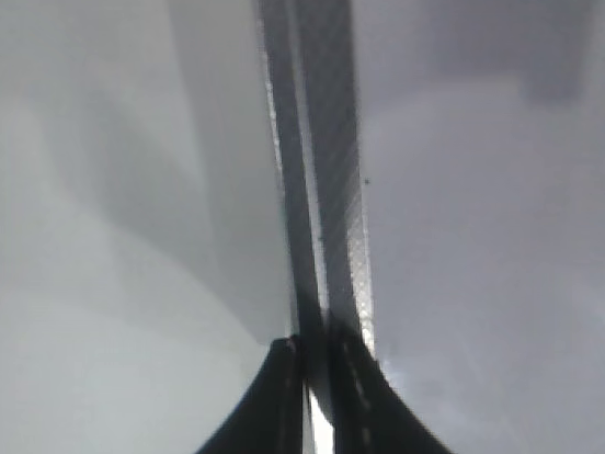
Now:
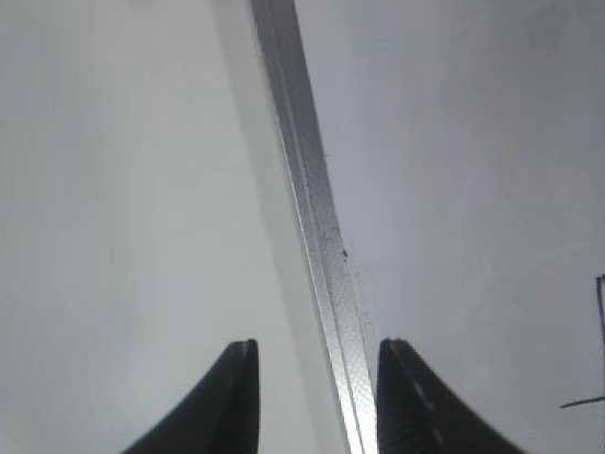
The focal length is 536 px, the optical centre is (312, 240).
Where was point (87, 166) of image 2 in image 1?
out of view
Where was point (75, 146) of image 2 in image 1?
out of view
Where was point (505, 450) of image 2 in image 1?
on the gripper
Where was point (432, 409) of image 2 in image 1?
on the gripper
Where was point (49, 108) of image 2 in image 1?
out of view
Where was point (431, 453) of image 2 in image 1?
on the gripper
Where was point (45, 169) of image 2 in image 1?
out of view
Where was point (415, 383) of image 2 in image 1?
on the gripper
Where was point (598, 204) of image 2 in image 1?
out of view
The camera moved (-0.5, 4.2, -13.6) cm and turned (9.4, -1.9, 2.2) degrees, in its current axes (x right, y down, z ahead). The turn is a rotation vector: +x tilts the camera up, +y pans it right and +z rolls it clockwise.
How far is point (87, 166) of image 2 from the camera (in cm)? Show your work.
In image 1: out of view, so can't triangulate
Depth ≈ 25.3 cm
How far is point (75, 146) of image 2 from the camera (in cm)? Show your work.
In image 1: out of view, so can't triangulate
Depth ≈ 25.1 cm
